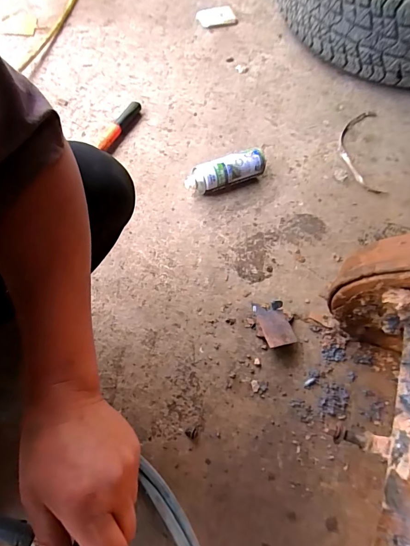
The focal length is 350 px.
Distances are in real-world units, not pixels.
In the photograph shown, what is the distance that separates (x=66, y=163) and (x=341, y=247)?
2.244 feet

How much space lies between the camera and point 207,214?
0.815 m

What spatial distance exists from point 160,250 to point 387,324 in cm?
44.3

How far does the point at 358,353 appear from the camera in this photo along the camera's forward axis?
739mm

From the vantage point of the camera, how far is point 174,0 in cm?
106.4

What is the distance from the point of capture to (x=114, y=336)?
0.678m

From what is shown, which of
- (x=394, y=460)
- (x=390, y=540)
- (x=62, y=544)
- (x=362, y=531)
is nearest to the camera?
(x=62, y=544)

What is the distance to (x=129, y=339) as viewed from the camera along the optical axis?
2.238 ft

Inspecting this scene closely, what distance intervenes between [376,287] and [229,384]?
0.303m

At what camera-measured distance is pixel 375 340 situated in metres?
0.732

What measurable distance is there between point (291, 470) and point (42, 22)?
129.1cm

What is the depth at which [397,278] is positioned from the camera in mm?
535

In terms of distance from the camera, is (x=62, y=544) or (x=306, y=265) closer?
(x=62, y=544)

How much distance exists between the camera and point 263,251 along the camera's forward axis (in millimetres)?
803

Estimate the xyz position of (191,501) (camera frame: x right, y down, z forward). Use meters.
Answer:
(-0.028, 0.392, 0.589)

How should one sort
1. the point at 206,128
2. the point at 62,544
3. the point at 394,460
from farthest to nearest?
the point at 206,128 → the point at 394,460 → the point at 62,544

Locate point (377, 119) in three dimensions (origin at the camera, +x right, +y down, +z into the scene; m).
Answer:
(0.418, -0.381, 0.968)

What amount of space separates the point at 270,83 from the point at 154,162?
402 mm

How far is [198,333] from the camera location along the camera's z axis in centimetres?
70.8

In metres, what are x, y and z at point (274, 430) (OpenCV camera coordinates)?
(0.121, 0.291, 0.661)

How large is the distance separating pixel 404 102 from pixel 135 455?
42.62 inches

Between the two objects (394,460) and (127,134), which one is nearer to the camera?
(394,460)

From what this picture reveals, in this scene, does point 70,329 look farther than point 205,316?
No
